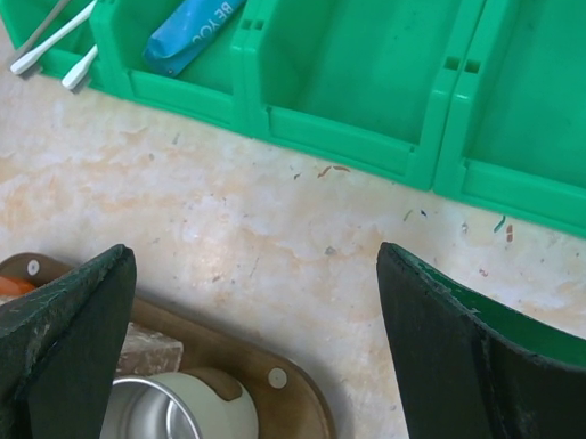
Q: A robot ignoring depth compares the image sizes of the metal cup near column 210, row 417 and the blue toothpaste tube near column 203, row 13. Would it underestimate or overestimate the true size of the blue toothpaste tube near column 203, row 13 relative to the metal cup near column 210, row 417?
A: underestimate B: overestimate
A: A
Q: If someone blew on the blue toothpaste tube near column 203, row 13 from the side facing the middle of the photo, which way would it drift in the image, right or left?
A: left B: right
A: A
